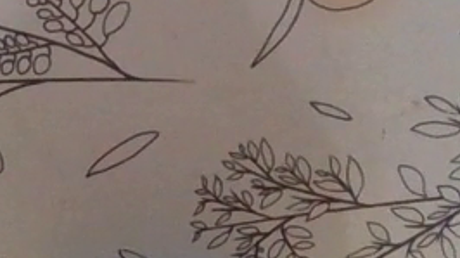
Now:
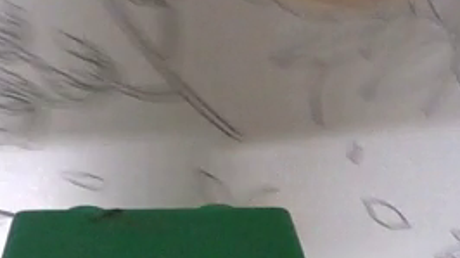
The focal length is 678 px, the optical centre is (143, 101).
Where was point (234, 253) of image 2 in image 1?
moved
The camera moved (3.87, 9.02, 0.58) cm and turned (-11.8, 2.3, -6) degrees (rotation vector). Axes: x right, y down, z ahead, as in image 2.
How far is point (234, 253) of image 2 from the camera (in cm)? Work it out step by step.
Same point in image 1: it moved, so can't triangulate
Estimated depth ≈ 6.9 cm
